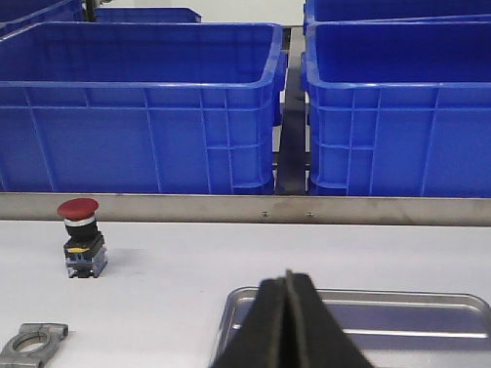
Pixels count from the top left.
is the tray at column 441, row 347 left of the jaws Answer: No.
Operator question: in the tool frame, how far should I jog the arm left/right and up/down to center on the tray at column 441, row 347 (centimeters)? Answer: 12.9 right and 19.3 down
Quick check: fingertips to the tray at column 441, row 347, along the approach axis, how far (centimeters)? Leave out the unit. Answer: 22.3
